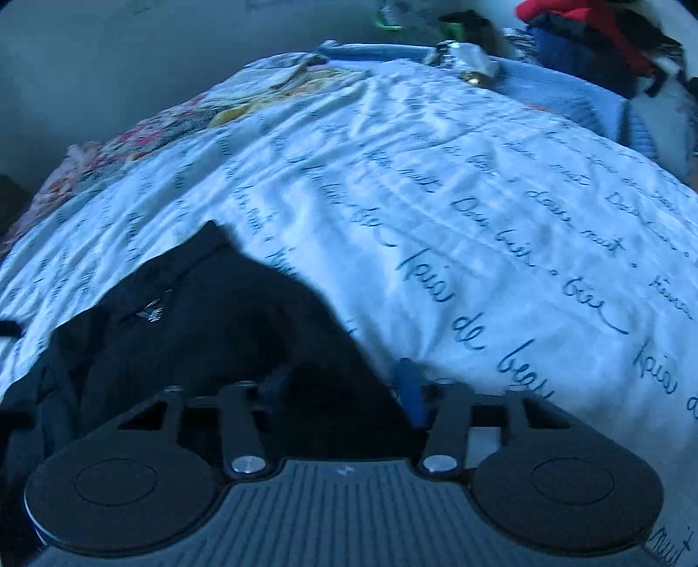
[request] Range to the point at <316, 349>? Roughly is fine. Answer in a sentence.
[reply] From the viewpoint of this photo, the point at <316, 349> is 14 cm away.
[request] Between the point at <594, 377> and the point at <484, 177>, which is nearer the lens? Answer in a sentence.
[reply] Looking at the point at <484, 177> and the point at <594, 377>, the camera sits closer to the point at <594, 377>.
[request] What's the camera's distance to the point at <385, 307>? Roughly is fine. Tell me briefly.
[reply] The point at <385, 307> sits 17 cm from the camera.
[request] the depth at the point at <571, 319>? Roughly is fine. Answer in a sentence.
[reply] The point at <571, 319> appears at a camera distance of 14 cm.
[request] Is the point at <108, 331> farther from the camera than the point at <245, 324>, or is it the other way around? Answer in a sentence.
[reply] Of the point at <108, 331> and the point at <245, 324>, the one sitting further away is the point at <108, 331>.
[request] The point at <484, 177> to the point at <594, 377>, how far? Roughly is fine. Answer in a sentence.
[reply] A string stretched from the point at <484, 177> to the point at <594, 377> would measure 18 cm.
